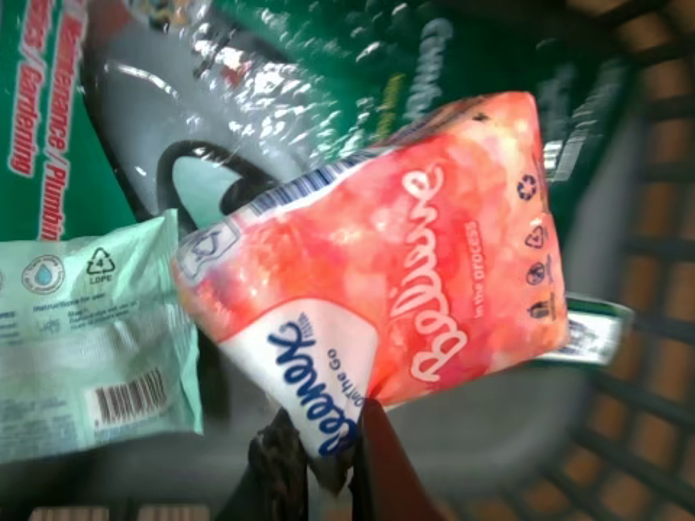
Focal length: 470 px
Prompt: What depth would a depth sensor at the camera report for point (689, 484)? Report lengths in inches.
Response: It's 7 in away.

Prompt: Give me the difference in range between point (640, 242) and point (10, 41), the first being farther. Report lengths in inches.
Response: 3 in farther.

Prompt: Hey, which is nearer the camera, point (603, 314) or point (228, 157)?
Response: Going with point (228, 157).

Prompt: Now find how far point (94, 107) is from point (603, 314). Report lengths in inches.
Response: roughly 9 in

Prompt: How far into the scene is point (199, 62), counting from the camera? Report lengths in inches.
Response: The camera is 7 in from point (199, 62).

